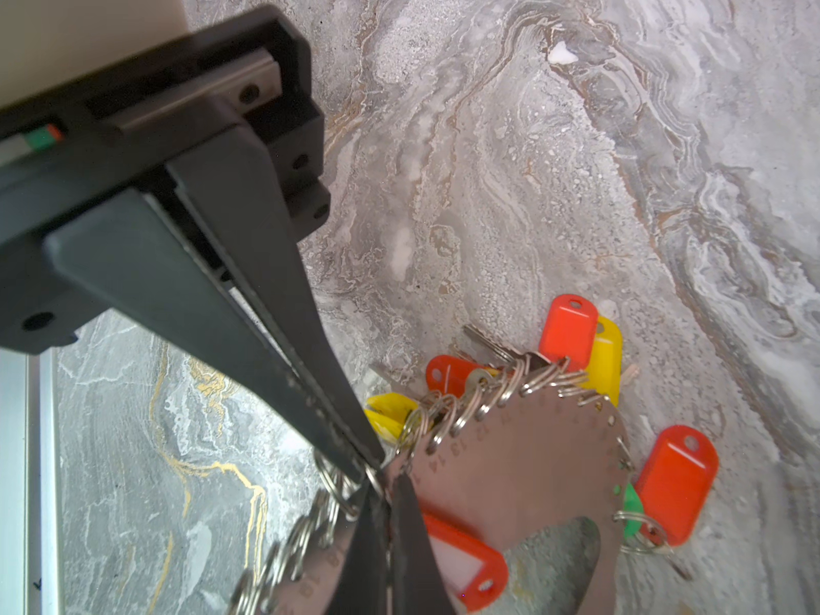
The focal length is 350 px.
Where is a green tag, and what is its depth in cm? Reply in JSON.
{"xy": [633, 503], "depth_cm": 14.3}
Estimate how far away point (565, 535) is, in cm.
15.0
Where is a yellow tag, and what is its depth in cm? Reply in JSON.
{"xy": [606, 355], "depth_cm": 16.5}
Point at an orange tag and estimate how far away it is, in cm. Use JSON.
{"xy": [472, 567], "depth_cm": 11.1}
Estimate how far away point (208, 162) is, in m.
0.07
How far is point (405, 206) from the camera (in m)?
0.22
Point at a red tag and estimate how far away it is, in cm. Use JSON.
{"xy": [677, 477], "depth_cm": 14.5}
